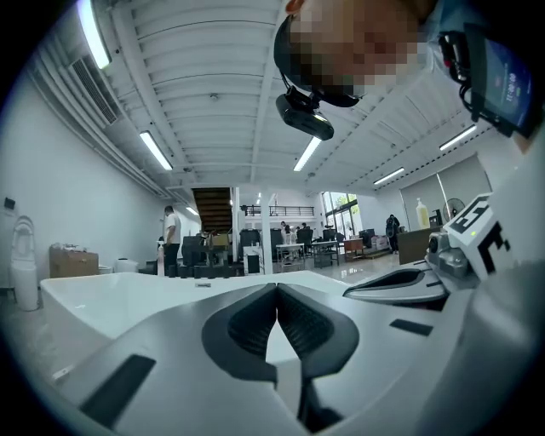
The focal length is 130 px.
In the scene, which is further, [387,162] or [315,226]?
[315,226]

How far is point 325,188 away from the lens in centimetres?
463.4

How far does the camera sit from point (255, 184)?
13.293 ft

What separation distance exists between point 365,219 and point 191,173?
23.939ft

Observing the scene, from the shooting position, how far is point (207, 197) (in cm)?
437.2

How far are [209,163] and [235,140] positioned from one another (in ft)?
2.781

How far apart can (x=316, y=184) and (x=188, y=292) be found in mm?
4793

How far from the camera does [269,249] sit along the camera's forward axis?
3637mm

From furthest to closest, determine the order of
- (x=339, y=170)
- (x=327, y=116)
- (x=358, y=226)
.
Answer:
(x=358, y=226)
(x=339, y=170)
(x=327, y=116)

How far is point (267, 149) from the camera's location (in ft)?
9.408

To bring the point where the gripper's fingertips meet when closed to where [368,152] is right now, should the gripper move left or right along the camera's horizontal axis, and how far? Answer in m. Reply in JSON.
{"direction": "right", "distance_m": 2.574}

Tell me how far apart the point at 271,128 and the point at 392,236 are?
5.583 m

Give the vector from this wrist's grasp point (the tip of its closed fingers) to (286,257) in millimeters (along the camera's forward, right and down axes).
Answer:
(3991, 379, 1243)

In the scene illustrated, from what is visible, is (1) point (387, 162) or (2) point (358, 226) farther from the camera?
(2) point (358, 226)

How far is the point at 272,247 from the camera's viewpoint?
3981 millimetres

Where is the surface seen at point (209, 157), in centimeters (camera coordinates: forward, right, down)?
(293.2, -167.0, -155.7)

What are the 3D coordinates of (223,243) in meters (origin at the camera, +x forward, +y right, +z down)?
(3.358, -1.407, 0.686)

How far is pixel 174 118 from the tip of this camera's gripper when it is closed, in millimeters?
3047

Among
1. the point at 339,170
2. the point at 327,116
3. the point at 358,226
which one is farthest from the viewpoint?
the point at 358,226

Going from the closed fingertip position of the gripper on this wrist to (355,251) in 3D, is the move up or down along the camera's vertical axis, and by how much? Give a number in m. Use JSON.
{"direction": "down", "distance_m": 1.212}

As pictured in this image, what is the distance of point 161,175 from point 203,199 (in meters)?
1.699

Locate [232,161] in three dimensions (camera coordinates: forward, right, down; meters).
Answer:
(3.193, -1.122, -1.529)

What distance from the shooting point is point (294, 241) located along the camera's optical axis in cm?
433.3

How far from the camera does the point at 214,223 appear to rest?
5.050 m

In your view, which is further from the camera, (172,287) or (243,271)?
(243,271)

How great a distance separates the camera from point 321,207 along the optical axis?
551.0 cm

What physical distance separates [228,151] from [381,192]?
6419mm
